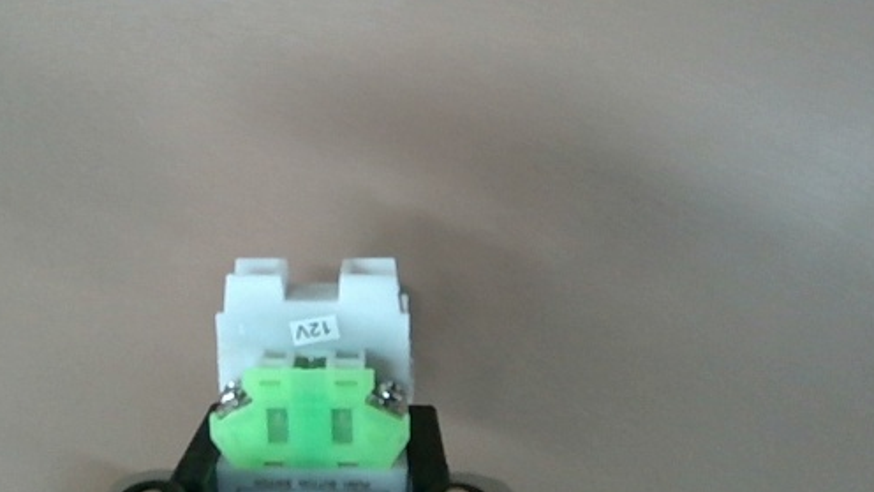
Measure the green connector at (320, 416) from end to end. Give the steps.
Actual size ≈ 3.8 cm
Endpoints: (210, 416), (407, 416)
Size in pixels = 407 - 210 = 197 px
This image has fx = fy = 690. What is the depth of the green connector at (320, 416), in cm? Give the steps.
Distance from the camera = focal length · actual size / size in pixels = 690 · 3.8 / 197 = 13.3 cm
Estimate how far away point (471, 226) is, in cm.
28.1
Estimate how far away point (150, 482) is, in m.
0.12
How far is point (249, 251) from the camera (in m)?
0.29
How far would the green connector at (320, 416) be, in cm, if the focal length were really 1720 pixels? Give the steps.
Distance from the camera = focal length · actual size / size in pixels = 1720 · 3.8 / 197 = 33.2 cm
